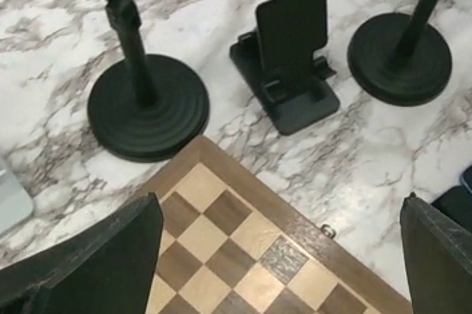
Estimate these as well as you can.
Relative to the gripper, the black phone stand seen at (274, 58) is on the left.
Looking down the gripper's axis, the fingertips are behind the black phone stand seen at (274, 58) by 10.8 inches.
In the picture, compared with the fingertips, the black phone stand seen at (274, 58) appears higher.
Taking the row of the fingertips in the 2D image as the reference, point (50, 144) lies above it.
